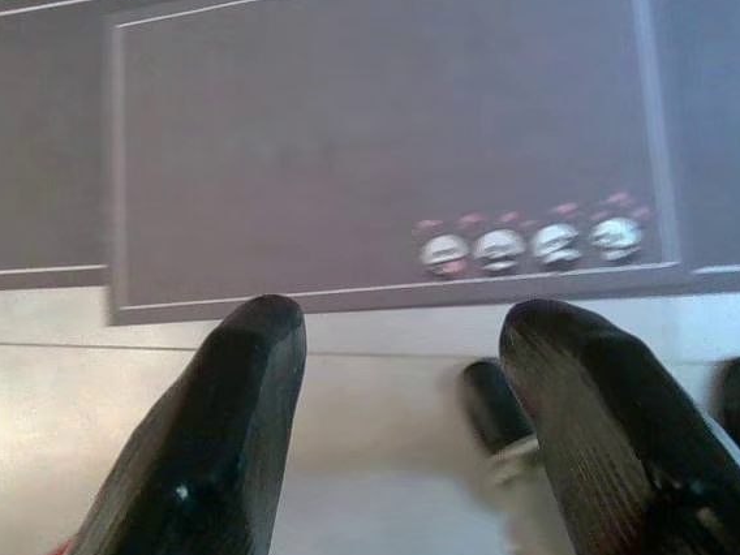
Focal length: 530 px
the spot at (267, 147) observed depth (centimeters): 70.2
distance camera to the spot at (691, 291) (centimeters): 59.0
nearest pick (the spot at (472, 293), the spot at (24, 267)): spot at (472, 293)
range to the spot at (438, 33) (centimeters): 66.9
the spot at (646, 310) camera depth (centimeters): 59.9
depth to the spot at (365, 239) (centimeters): 66.3
